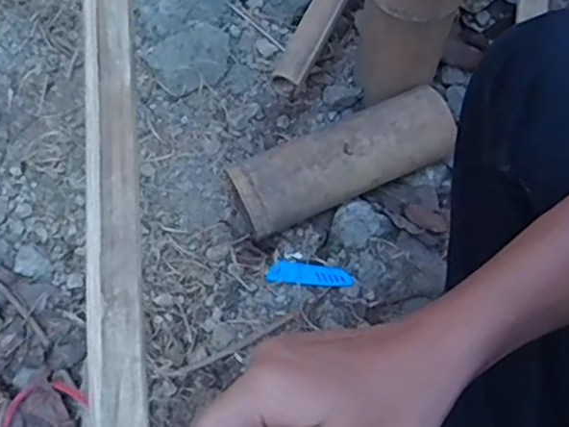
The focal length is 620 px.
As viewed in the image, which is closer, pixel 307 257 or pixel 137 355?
pixel 137 355

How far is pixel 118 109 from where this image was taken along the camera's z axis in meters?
0.30

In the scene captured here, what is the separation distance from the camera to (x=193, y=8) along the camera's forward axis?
0.81 metres

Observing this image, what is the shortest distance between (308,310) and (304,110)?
0.882 ft

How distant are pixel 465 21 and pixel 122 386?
0.74m

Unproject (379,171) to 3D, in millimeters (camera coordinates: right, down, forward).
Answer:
(108, -48, 701)

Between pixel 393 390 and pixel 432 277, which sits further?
pixel 432 277

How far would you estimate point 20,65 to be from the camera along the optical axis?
82.8cm

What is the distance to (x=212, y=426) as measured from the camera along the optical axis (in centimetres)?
27.0

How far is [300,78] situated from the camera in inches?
27.16

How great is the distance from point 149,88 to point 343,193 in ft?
0.99

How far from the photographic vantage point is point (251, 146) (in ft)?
2.57

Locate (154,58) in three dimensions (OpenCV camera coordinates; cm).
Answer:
(-17.1, -20.4, 81.3)

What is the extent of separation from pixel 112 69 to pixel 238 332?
452 mm

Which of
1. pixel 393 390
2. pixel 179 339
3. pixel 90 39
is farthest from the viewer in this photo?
pixel 179 339

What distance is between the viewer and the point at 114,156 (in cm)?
28.8

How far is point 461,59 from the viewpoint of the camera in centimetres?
79.7

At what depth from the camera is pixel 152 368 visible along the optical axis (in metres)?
0.68

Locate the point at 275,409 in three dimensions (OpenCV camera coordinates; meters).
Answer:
(-0.004, 0.082, 0.257)

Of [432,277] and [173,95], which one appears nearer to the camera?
[432,277]

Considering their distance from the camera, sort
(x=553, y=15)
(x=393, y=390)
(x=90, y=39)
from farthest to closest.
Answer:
(x=553, y=15) → (x=90, y=39) → (x=393, y=390)

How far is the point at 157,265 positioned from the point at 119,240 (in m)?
0.47

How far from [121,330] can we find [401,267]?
504 mm
